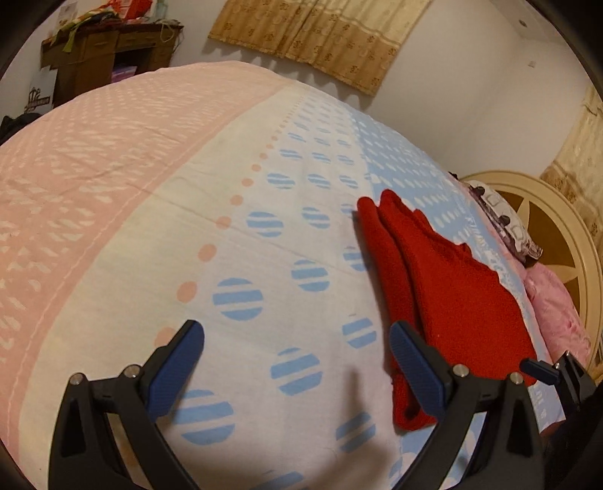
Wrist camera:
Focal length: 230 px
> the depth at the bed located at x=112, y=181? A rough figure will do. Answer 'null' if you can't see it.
Approximately 5 inches.
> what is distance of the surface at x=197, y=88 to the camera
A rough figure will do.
Maybe 13 inches.
